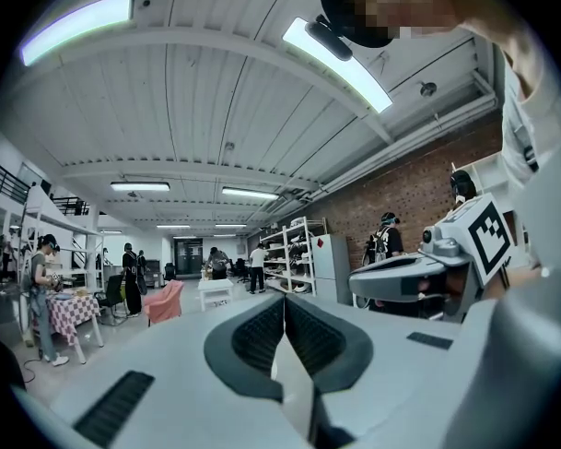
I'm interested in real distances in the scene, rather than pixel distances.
Q: how far is it pixel (219, 222) to pixel (335, 193)
A rough figure will do.
A: 4.5 metres
Q: Which is nearest the camera out of pixel (219, 222) and pixel (335, 193)?
A: pixel (335, 193)
Q: I need to know which is nearer the camera, pixel (199, 156) or pixel (278, 229).
A: pixel (199, 156)
Q: Tell me the distance from the viewpoint to pixel (169, 234). A rough figure will do.
A: 4.9 metres
Q: Find the distance between pixel (258, 198) and the camera. A rough figure will do.
A: 4.1 metres
Q: Guess how far pixel (216, 176) is from the lens. A rough figure will do.
A: 2.3 metres
Q: What's the length of the vector from pixel (278, 229) to pixel (169, 234)? A rough figure will do.
A: 4.5 metres
